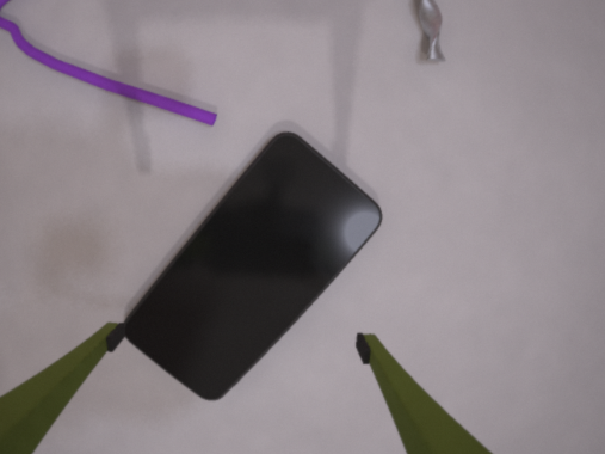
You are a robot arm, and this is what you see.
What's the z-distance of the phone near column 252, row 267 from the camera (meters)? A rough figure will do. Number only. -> 0.19
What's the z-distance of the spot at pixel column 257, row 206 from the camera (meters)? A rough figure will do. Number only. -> 0.19
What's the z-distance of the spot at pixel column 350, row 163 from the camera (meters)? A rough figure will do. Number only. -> 0.20
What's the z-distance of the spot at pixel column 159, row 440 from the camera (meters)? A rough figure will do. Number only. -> 0.21
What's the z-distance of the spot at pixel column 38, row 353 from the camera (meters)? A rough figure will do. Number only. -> 0.20
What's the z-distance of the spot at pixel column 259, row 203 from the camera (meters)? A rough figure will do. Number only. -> 0.19
